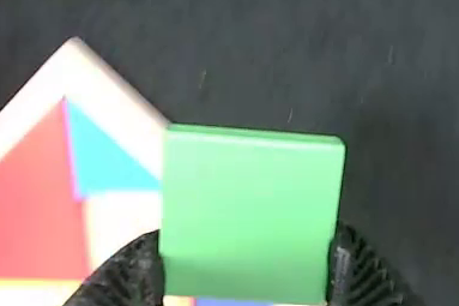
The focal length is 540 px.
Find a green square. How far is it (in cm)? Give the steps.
Location: (251, 195)
Edge pixels: (163, 208), (335, 222)
Apparent size = √((335 - 163)² + (222 - 208)²) = 173 px
Physical size ≈ 3.9 cm
Depth = focal length × physical size / apparent size = 540 × 3.9 / 173 = 12.2 cm
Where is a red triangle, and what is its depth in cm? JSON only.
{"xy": [16, 227], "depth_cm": 18.2}
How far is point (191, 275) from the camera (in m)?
0.127
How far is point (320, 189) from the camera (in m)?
0.122
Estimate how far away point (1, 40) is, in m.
0.164
